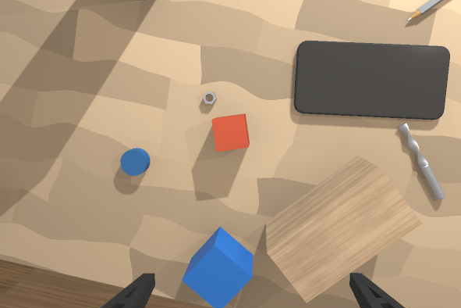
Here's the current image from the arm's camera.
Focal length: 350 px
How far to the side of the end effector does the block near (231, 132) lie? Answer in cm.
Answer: 2.1 left
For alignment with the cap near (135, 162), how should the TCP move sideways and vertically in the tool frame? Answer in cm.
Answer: 12.6 left / 0.4 up
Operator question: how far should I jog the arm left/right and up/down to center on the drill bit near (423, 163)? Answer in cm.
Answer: 18.3 right / 0.3 up
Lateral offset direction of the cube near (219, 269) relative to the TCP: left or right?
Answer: left
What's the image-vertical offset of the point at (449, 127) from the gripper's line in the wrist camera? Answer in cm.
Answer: 4.1 up
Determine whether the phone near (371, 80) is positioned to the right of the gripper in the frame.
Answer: Yep
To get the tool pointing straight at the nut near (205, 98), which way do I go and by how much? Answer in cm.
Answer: 4.9 left / 7.3 up
